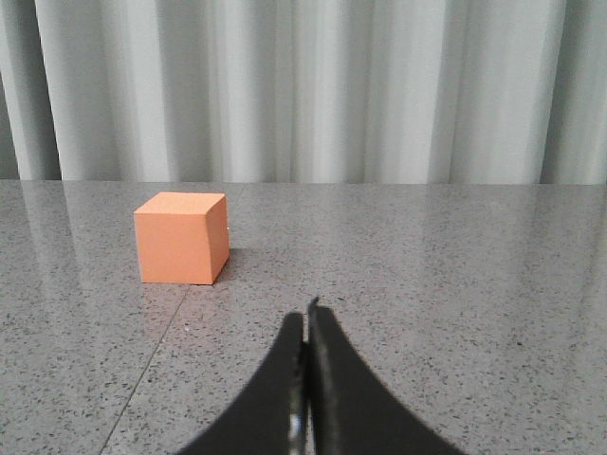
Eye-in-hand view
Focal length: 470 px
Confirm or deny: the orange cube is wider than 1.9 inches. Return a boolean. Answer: true
